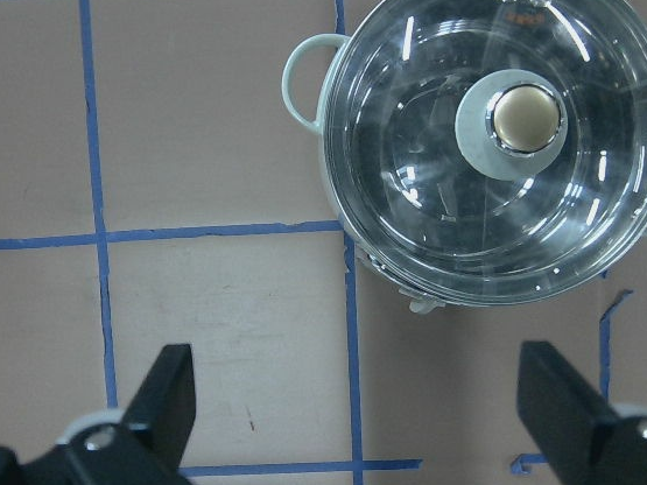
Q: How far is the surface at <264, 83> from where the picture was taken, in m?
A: 0.511 m
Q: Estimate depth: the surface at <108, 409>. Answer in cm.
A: 54.1 cm
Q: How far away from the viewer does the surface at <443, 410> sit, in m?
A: 0.537 m
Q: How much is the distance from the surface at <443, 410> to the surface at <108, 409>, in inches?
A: 12.9 in
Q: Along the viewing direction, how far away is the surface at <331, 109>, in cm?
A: 38.3 cm
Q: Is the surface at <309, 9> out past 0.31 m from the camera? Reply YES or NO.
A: YES
